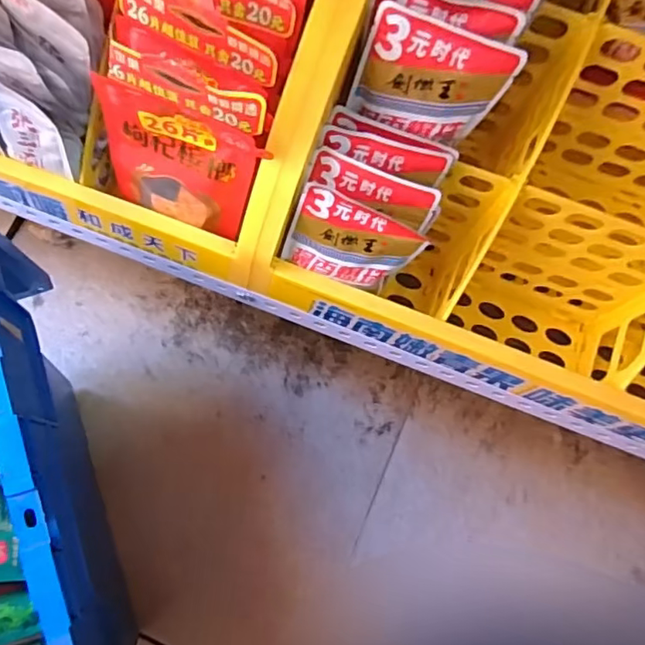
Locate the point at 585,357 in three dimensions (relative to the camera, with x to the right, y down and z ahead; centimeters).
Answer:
(24.0, 3.9, 56.8)

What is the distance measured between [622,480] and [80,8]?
0.806 meters

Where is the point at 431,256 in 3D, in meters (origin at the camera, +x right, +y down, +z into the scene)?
(0.101, -0.062, 0.579)

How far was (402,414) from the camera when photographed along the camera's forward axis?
73.8cm

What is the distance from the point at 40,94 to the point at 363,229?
265 millimetres

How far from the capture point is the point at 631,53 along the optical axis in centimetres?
47.2

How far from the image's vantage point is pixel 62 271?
2.313 feet

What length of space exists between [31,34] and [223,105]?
18.1 cm

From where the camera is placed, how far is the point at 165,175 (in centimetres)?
44.2

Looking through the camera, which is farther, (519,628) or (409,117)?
(519,628)

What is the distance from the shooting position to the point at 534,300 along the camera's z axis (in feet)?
1.907

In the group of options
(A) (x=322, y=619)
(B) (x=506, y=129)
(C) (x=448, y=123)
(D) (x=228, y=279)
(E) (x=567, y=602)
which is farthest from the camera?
(E) (x=567, y=602)

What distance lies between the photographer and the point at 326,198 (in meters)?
0.413

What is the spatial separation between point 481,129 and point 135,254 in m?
0.341

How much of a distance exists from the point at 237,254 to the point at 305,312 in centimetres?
8.9

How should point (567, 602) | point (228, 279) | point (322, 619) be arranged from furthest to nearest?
point (567, 602) → point (322, 619) → point (228, 279)

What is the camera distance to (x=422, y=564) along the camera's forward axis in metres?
0.682

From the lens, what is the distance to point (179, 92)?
357 millimetres

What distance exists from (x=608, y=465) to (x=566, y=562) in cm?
14.1

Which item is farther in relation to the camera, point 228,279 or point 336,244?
point 228,279

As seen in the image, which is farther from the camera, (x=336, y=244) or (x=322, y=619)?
(x=322, y=619)

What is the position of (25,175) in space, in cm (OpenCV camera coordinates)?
(-26.8, -13.2, 45.9)

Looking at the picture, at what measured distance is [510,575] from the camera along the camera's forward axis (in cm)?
70.5
